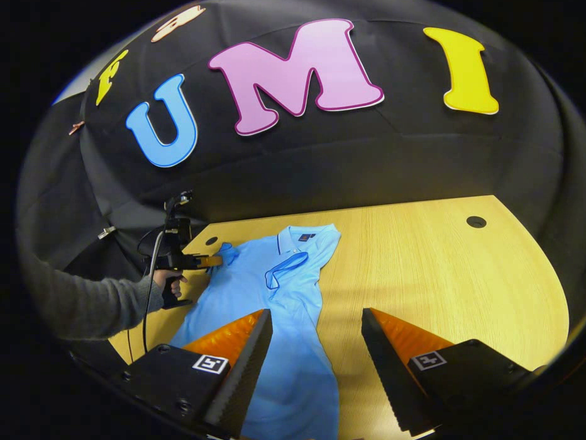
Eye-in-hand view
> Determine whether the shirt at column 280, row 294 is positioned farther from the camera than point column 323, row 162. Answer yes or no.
no
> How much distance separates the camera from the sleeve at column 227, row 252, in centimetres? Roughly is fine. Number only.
54
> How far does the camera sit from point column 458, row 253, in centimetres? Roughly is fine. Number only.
28
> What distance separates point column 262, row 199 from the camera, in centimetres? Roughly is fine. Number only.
63
